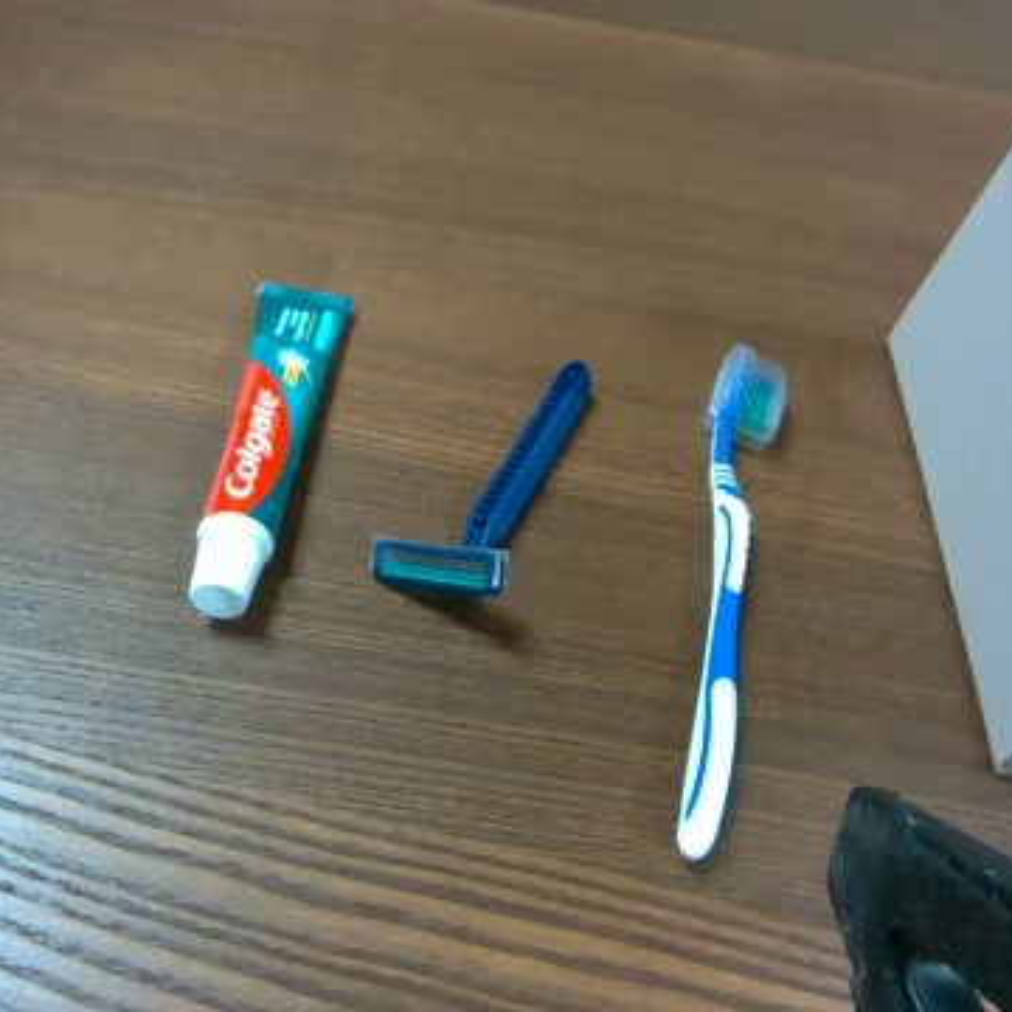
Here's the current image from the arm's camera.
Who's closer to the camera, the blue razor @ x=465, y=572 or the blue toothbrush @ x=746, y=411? the blue razor
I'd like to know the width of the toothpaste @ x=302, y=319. ~0.9 in
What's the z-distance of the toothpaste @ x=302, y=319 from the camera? ~12.7 in
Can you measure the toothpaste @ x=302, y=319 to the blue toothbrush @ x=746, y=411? ~6.2 in
